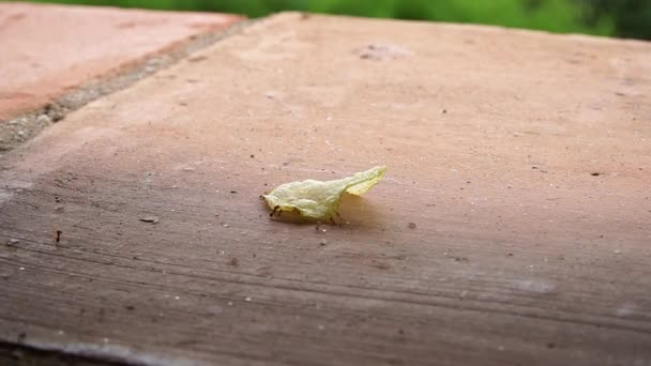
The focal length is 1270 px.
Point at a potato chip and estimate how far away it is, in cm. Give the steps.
Position in the image: (320, 194)
Endpoints: (269, 207), (385, 172)
Size in pixels = sqrt((385 - 269)^2 + (207 - 172)^2) = 121 px
Actual size: about 3.0 cm
Distance = focal length * actual size / size in pixels = 1270 * 3.0 / 121 = 31.5 cm
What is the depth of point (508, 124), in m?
0.360
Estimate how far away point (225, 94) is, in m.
0.390
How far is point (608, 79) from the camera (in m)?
0.399
